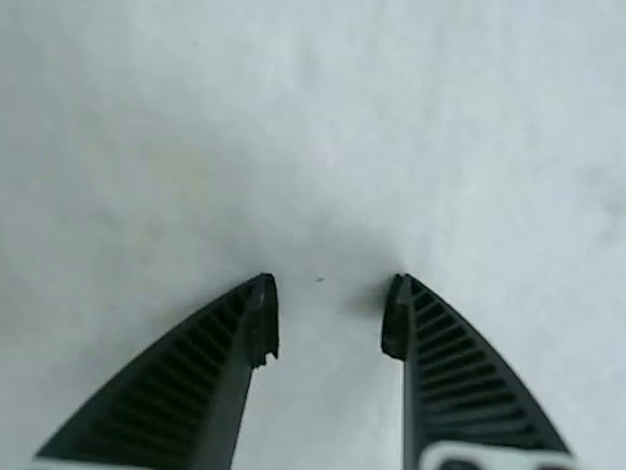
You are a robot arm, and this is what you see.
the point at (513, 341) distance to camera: 132 mm
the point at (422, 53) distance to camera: 112 mm
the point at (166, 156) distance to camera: 113 mm
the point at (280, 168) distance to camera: 116 mm
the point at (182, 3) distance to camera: 106 mm
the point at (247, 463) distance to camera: 134 mm
